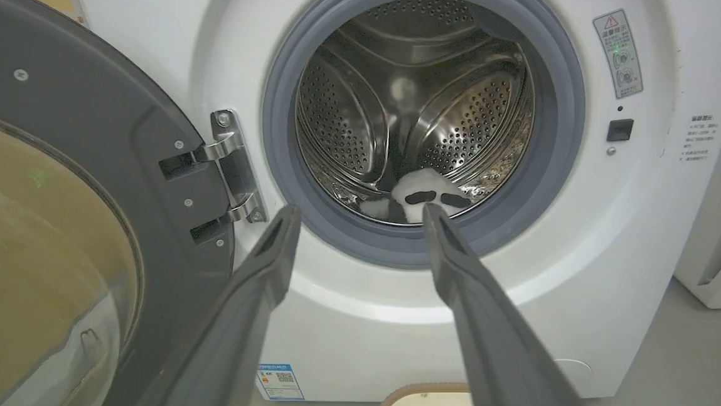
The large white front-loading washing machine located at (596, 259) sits 350 millimeters from the camera.
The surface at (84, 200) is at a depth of 236 millimeters.
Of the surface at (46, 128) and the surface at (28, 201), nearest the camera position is the surface at (28, 201).
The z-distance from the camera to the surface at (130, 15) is 276 millimeters.
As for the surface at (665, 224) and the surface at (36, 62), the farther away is the surface at (665, 224).
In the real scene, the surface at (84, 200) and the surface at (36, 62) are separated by 105 millimeters, point to point.
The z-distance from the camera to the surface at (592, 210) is 344 millimeters.
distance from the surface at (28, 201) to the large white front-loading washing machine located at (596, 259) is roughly 525 millimeters
